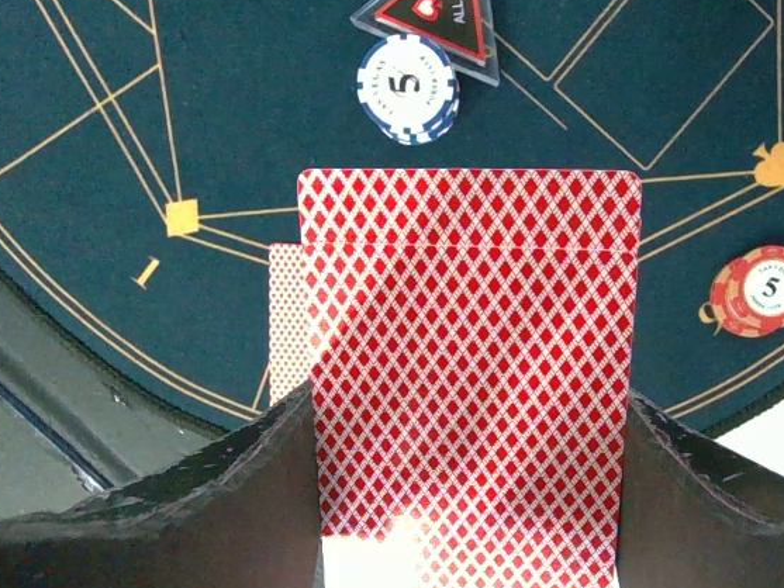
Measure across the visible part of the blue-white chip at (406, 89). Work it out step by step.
Physical span ≈ 4.0 cm
Opposite edges: (369, 115), (449, 62)
Apparent span = √((449 - 369)² + (115 - 62)²) = 96 px
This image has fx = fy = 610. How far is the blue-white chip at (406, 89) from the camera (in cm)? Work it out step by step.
Distance = focal length · physical span / apparent span = 610 · 4.0 / 96 = 25.4 cm
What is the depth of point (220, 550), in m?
0.08
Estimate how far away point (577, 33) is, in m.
0.28
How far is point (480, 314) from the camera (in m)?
0.11
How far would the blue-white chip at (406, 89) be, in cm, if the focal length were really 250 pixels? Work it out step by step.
Distance = focal length · physical span / apparent span = 250 · 4.0 / 96 = 10.4 cm
